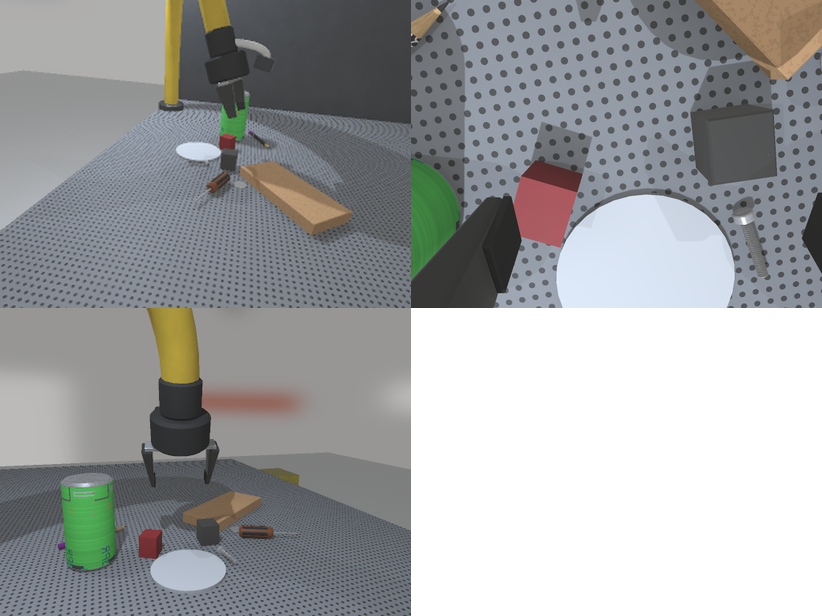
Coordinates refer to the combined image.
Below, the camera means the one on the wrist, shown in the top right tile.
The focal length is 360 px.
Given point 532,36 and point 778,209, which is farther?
point 778,209

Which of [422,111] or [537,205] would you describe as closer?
[537,205]

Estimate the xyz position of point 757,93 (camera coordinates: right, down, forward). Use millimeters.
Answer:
(75, -32, 189)

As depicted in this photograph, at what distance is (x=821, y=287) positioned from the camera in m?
0.214

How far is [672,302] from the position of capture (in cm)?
21.0

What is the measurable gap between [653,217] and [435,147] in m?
0.124

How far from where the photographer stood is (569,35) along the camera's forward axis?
0.597 ft

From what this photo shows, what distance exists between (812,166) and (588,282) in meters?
0.141

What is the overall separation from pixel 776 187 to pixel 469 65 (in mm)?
178

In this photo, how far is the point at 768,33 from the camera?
0.164m

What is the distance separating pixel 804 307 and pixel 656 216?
0.360 feet

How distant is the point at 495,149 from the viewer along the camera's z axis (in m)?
0.194

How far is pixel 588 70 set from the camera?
18.6 cm

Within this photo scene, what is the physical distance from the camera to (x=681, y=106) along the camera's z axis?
0.190 m

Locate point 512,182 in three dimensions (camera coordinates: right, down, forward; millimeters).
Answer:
(-57, 15, 198)

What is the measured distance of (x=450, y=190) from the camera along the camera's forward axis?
0.625ft

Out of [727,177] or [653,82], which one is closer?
[727,177]
